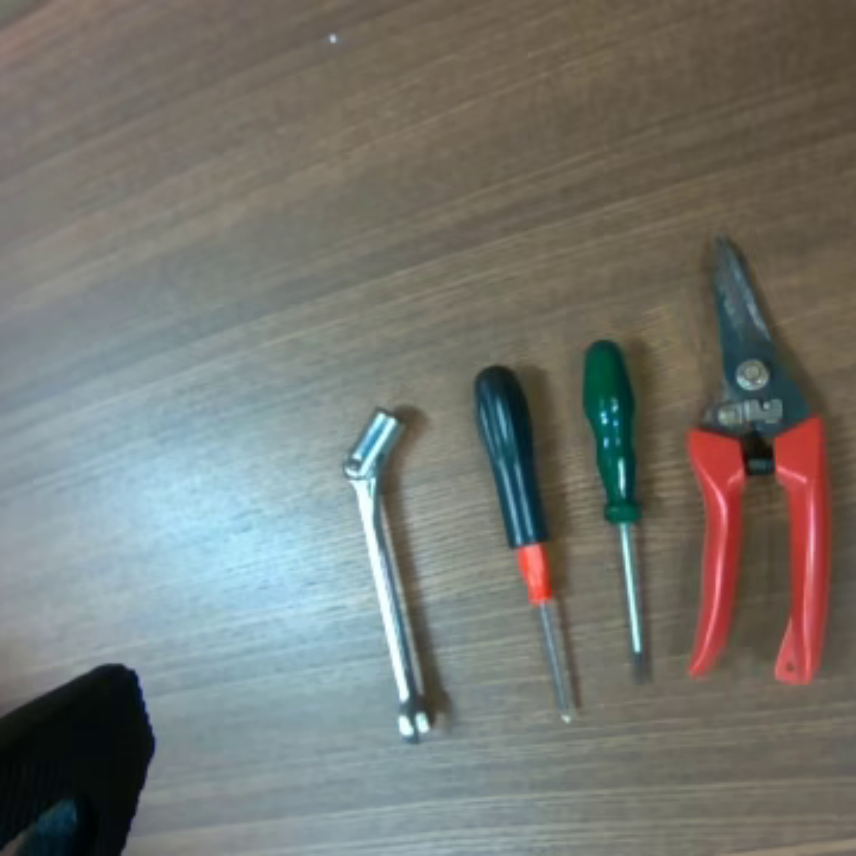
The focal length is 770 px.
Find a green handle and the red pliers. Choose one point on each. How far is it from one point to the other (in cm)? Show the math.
Green handle: pixel (609, 391), depth ≈ 30.9 cm
Red pliers: pixel (757, 417), depth ≈ 29.7 cm
Gap in the image plane ≈ 5.6 cm
Depth gap = 30.9 - 29.7 = 1.2 cm
Total distance = √(gap in the image plane² + depth gap²) = √(5.6² + 1.2²) = 5.7 cm
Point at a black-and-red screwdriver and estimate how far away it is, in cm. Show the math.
Pixel: (505, 424)
Edge pixels: (492, 367), (563, 719)
Apparent span = √((563 - 492)² + (719 - 367)²) = 359 px
True span ≈ 15.0 cm
Depth = focal length · true span / apparent span = 770 · 15.0 / 359 = 32.2 cm
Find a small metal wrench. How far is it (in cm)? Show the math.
Pixel: (376, 441)
Edge pixels: (371, 417), (399, 732)
Apparent span = √((399 - 371)² + (732 - 417)²) = 316 px
True span ≈ 14.0 cm
Depth = focal length · true span / apparent span = 770 · 14.0 / 316 = 34.1 cm
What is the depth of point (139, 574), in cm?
38.8
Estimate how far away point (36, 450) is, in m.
0.415
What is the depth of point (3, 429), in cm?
42.4
